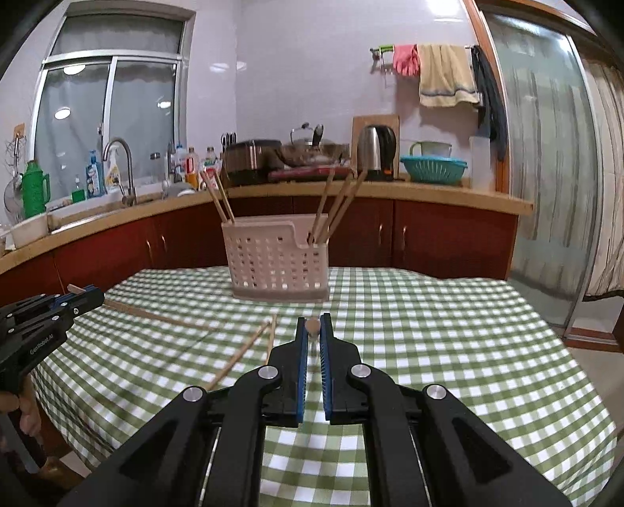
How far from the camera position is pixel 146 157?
1.28 m

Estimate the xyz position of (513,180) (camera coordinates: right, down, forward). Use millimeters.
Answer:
(1045, -395, 893)

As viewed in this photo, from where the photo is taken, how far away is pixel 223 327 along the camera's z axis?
0.36 m

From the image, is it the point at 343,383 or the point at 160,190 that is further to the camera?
the point at 160,190

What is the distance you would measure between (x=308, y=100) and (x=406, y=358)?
1504 mm

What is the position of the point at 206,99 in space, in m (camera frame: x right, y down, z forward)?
(-0.760, -1.127, 1.379)

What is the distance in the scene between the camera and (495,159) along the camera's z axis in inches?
32.61

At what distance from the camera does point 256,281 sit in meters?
0.43

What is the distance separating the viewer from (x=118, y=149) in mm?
1002

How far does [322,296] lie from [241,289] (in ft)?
0.51

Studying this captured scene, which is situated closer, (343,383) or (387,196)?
(343,383)

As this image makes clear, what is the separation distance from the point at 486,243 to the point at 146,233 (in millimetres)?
1105

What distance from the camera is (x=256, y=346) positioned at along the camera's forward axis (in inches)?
12.62

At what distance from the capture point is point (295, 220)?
1.476 feet

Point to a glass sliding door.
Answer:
(548, 176)

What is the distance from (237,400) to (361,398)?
37mm

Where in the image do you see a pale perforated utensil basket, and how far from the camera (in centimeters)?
(278, 261), 41.4 centimeters

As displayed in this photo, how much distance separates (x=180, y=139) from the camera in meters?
1.38

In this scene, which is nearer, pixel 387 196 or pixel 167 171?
pixel 387 196
